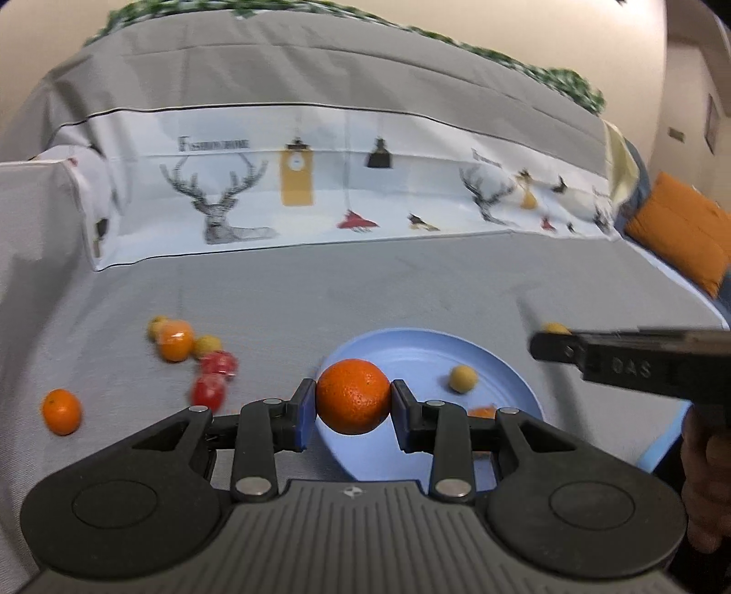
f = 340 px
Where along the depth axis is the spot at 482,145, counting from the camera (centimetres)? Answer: Roughly 71.8 cm from the viewpoint.
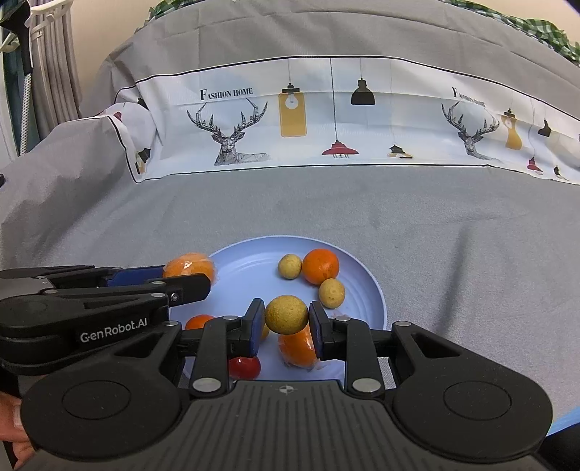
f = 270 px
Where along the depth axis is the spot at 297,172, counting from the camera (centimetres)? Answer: Roughly 50.8 cm from the viewpoint.
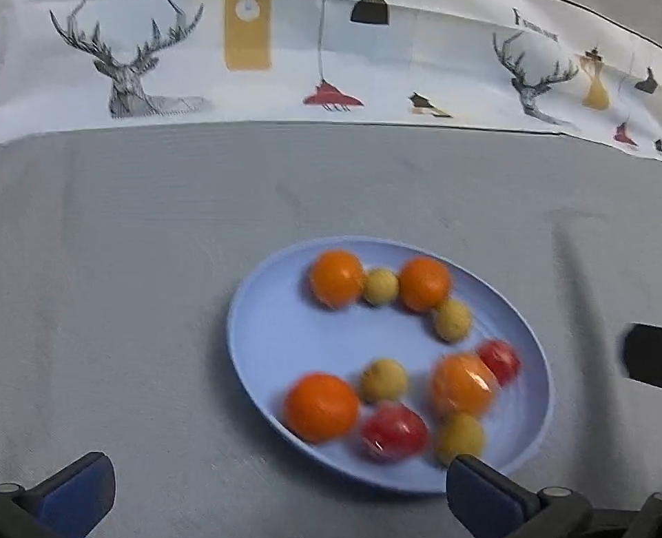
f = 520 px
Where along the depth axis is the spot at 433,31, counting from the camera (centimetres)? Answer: Roughly 69.0 cm from the viewpoint.
